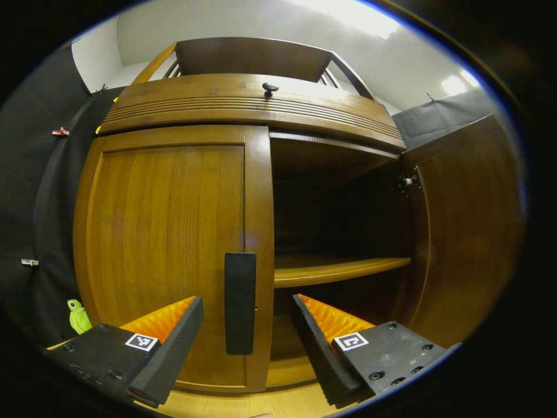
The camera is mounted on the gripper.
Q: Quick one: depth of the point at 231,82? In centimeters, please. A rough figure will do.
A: 25 centimeters.
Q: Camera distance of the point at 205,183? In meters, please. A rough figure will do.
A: 0.20 meters.
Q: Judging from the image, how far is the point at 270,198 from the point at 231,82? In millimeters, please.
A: 251 millimeters.
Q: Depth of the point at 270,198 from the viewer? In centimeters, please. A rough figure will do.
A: 22 centimeters.
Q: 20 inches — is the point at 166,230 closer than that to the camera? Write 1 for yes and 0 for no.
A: 1
